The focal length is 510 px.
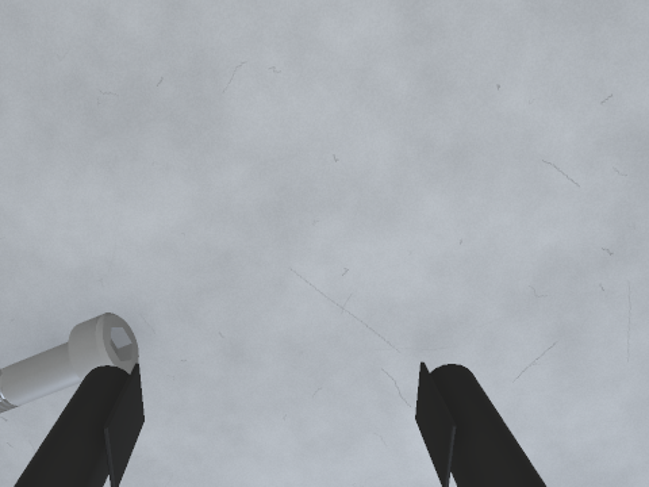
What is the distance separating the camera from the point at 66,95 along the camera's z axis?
0.659 ft

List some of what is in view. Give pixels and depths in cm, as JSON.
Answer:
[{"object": "bolt", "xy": [23, 380], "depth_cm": 21.6}]

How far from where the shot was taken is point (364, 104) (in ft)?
0.679

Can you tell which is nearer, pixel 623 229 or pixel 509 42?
pixel 509 42

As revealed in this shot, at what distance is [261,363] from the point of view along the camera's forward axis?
0.244 m

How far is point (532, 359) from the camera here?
0.813ft

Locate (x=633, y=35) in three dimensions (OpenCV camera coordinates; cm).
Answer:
(11.6, -7.9, 20.3)

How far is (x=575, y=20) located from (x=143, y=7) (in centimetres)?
16.4

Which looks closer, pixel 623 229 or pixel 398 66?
pixel 398 66

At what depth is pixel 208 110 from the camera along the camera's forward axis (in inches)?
8.07

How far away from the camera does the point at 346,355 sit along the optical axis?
24.4cm

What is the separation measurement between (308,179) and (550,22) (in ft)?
0.358

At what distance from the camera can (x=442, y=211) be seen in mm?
223

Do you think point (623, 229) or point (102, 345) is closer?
point (102, 345)

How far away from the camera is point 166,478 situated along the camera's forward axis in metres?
0.266

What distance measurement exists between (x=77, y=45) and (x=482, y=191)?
0.574 ft

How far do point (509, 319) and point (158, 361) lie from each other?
0.546ft

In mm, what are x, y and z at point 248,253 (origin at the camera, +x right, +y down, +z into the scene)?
(-34, 5, 226)
